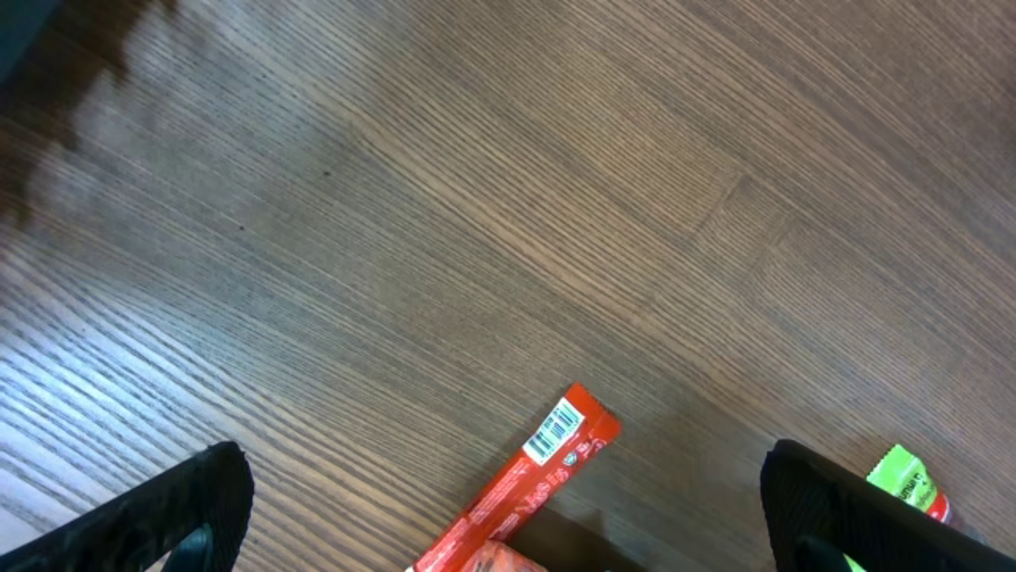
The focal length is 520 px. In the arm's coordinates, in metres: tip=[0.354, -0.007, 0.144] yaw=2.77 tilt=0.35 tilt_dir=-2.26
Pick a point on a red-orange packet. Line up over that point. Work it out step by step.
Red-orange packet: pixel (580, 426)
Going straight down, the gripper lands at: (472, 316)
Offset right in the picture ≈ 0.054 m
Offset up in the picture ≈ -0.055 m
Picture right, in the arm's axes = (cos(yaw), sin(yaw)) = (cos(2.77), sin(2.77)) = (-0.932, 0.363)
Picture up, in the arm's axes = (-sin(yaw), cos(yaw)) = (-0.363, -0.932)
Move = offset right × picture right + offset up × picture up = 0.054 × (-0.932, 0.363) + (-0.055) × (-0.363, -0.932) = (-0.030, 0.071) m
Target = tip + move = (0.354, -0.007) + (-0.030, 0.071) = (0.324, 0.064) m
Length of the move = √((-0.030)² + 0.071²) = 0.077 m
Lined up before moving (within 0.02 m)? 0.077 ≥ 0.02, so no
